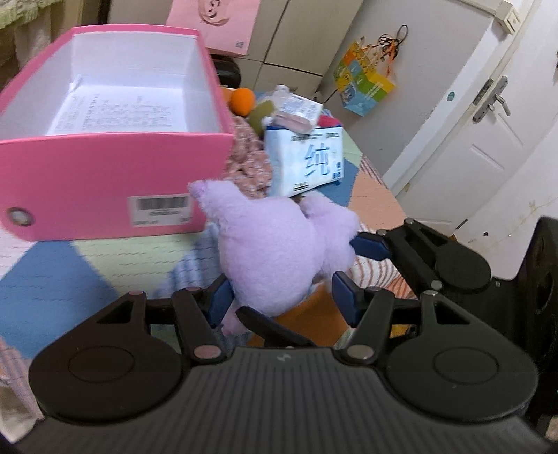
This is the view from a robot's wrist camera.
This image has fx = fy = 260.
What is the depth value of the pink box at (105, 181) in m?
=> 0.144 m
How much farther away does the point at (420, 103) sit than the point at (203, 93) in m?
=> 0.501 m
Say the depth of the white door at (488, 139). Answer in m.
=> 0.798 m
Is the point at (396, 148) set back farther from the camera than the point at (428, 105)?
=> yes
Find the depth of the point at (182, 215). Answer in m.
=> 0.205 m
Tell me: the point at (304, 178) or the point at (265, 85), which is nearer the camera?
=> the point at (304, 178)
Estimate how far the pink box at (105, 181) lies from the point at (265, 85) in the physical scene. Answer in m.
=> 1.174 m
